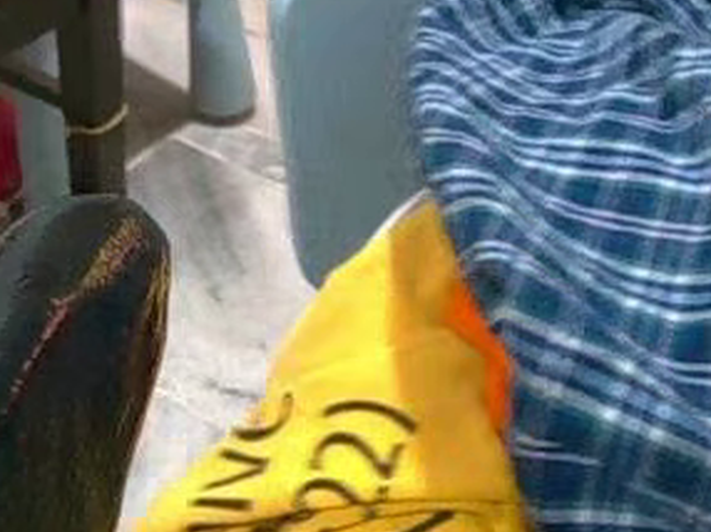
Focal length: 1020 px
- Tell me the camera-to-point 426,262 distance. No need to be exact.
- 12 in.
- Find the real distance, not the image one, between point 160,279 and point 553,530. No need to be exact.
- 6 in.
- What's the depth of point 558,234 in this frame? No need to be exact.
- 10 in.
